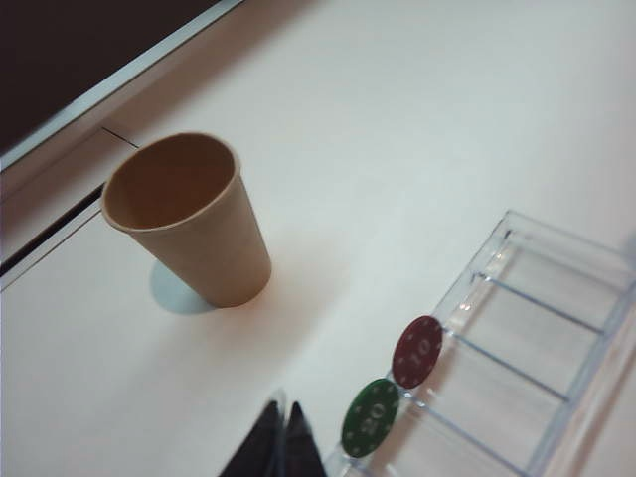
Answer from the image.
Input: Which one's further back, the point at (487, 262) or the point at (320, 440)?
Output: the point at (487, 262)
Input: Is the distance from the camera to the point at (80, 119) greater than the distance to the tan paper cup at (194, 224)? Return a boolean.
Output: true
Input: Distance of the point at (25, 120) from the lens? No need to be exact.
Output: around 17 inches
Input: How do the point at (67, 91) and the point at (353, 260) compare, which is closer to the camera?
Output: the point at (353, 260)
